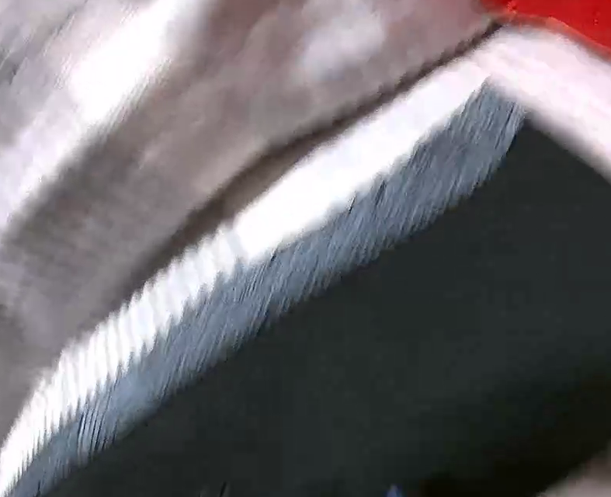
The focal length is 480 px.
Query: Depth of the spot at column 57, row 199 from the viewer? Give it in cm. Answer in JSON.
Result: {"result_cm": 23.2}
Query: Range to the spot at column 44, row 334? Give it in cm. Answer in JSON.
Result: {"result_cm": 28.1}
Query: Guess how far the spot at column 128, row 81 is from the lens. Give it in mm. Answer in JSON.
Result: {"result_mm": 212}
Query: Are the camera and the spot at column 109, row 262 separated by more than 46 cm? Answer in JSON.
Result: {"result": false}
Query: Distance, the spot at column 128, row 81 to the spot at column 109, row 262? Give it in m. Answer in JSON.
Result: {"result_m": 0.110}
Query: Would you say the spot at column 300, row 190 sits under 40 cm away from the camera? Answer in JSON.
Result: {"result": true}
